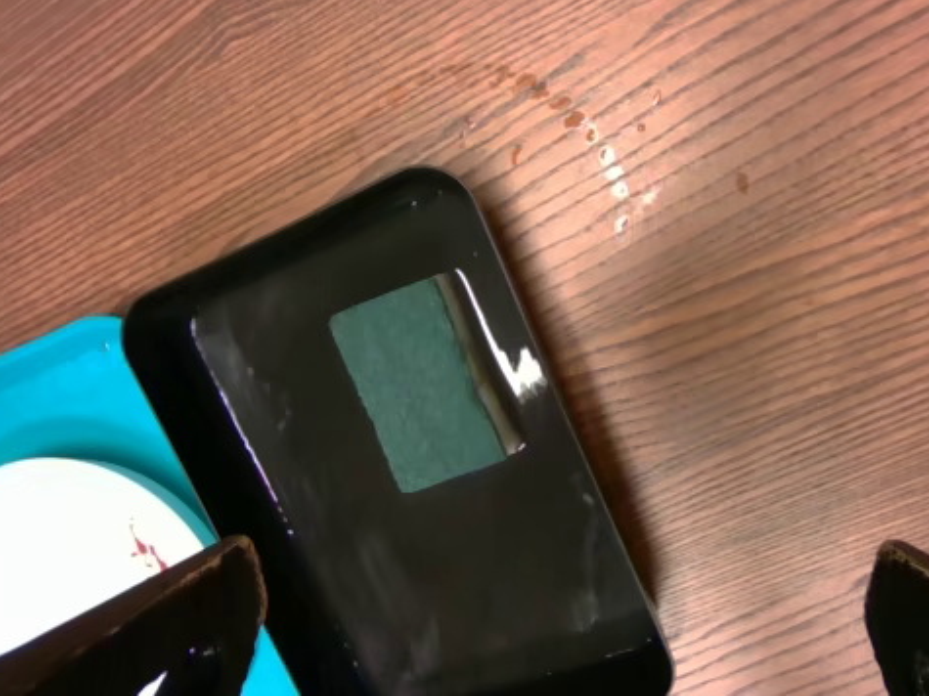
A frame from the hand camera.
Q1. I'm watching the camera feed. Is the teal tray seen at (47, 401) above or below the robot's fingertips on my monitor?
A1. above

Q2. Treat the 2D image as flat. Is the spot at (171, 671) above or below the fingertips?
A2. below

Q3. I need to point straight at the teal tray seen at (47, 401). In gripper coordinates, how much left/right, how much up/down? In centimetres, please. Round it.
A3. left 29; down 11

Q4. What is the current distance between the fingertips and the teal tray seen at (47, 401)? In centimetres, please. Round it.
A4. 39

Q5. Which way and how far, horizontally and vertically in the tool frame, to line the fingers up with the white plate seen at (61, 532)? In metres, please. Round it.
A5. left 0.29; down 0.18

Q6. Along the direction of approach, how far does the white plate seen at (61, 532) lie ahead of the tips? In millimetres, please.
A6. 211

